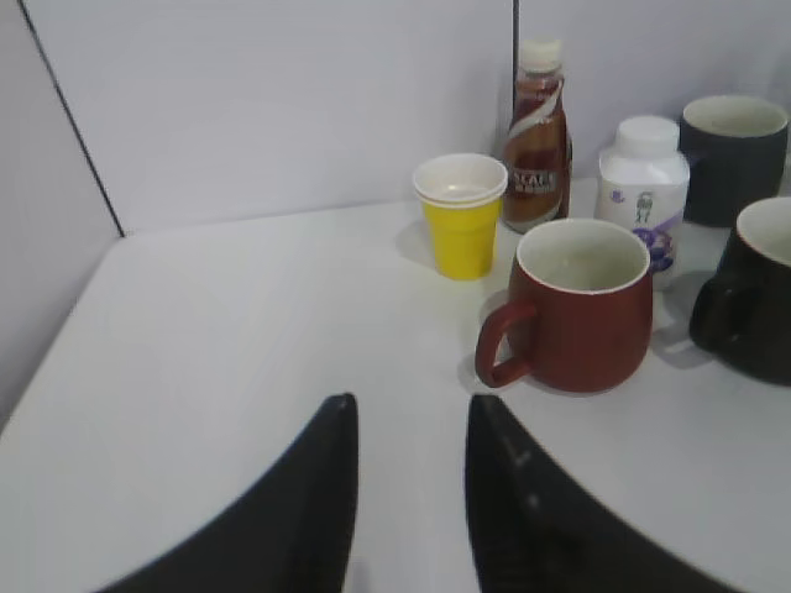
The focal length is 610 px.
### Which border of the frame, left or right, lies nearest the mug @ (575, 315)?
right

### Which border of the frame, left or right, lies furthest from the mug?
left

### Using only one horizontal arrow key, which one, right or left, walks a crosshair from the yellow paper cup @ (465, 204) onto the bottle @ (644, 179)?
right

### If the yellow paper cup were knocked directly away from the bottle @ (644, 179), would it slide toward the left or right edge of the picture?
left

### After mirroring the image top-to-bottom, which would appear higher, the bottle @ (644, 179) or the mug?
the mug

